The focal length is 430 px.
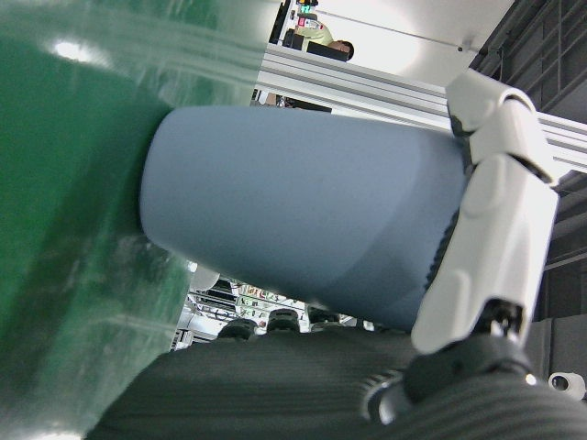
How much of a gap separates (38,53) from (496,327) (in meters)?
0.118

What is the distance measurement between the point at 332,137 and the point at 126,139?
0.078m

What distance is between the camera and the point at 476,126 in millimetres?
144

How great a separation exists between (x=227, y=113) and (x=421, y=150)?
0.278ft

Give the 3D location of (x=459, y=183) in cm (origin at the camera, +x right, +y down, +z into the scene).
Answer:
(6.2, -1.5, 16.0)

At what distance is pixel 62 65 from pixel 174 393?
0.278 ft

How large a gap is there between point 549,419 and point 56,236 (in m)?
0.128

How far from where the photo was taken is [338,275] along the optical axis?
0.172 meters

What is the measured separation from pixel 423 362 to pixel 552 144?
658mm

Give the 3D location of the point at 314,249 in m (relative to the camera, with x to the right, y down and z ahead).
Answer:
(0.008, 0.011, 0.170)

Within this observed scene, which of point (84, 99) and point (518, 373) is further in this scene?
point (84, 99)

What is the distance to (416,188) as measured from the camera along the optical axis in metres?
0.159

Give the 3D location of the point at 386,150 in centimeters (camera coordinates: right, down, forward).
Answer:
(3.6, -2.8, 16.7)

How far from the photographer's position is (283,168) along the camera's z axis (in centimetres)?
16.8

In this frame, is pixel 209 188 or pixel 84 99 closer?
pixel 84 99

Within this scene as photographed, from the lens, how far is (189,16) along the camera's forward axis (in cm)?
18.3

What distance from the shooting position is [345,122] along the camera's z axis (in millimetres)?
180

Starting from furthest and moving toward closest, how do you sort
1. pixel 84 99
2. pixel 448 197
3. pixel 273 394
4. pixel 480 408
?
pixel 448 197 → pixel 84 99 → pixel 273 394 → pixel 480 408

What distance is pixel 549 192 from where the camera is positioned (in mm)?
102

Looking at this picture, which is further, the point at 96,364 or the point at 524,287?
the point at 96,364

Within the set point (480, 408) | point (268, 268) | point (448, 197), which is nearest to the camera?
point (480, 408)

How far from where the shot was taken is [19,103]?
9.3cm

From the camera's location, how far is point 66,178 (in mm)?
120
